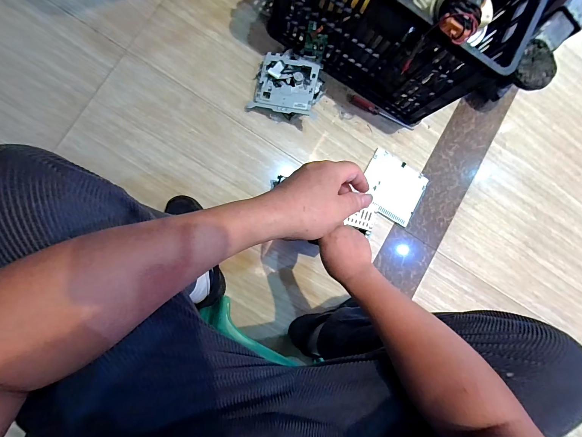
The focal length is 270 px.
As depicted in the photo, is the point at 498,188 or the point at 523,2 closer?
the point at 523,2

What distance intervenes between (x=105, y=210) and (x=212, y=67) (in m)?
0.576

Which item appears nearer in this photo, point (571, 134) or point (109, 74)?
point (109, 74)

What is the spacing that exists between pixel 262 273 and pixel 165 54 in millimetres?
604

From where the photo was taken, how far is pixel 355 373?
0.377 meters

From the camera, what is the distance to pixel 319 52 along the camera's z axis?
0.678m

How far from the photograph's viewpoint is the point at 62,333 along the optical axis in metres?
0.176

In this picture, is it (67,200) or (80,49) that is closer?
(67,200)

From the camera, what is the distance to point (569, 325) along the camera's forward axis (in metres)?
0.880

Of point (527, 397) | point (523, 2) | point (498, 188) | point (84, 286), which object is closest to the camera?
point (84, 286)

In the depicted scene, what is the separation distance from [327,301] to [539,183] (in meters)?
0.777

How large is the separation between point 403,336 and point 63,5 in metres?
1.033

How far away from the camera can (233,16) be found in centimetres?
72.6

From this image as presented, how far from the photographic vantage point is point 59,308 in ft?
0.577

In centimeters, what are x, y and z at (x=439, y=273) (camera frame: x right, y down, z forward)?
(42.3, 15.6, 78.5)

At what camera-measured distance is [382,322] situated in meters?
0.374

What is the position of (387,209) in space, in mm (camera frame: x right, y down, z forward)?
(271, -25, 770)

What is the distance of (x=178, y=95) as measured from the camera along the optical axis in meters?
0.694

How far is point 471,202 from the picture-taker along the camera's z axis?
81.3cm

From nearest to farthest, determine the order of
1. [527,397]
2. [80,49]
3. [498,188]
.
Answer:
[527,397] < [80,49] < [498,188]

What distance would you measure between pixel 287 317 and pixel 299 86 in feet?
1.943

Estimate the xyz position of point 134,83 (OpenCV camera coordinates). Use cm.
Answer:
(-38.9, -33.5, 68.3)

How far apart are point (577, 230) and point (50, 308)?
4.229 feet
